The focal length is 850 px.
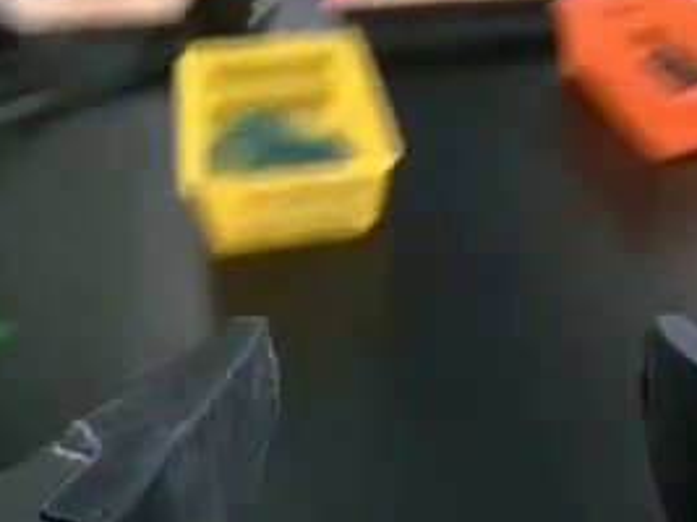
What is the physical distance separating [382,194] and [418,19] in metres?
0.217

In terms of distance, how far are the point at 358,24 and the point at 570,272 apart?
30.2 cm

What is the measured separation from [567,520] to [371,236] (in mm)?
200

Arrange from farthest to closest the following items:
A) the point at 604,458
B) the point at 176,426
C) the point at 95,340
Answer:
the point at 95,340 → the point at 604,458 → the point at 176,426

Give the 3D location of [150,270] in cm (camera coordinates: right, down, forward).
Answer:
(-10.9, 0.5, 47.7)

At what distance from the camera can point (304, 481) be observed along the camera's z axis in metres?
0.377

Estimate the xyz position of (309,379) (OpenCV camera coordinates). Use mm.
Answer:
(-18, 57, 418)

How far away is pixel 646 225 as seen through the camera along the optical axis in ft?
1.634

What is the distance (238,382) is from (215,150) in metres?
0.458

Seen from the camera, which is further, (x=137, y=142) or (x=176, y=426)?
(x=137, y=142)

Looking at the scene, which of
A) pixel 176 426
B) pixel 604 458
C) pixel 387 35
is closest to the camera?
pixel 176 426

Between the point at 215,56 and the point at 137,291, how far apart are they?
0.181 m

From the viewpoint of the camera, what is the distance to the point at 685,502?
0.092 meters

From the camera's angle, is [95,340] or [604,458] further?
[95,340]

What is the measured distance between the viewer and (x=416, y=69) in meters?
0.636

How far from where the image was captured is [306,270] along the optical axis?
0.475m

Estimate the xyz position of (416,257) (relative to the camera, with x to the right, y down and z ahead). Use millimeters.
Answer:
(39, -3, 481)

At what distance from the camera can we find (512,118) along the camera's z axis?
0.585 meters

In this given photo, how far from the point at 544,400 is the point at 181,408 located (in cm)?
34.9

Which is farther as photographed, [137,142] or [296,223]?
[137,142]

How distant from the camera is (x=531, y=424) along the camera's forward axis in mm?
396

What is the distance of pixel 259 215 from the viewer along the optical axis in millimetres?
480

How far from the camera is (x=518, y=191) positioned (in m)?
0.524
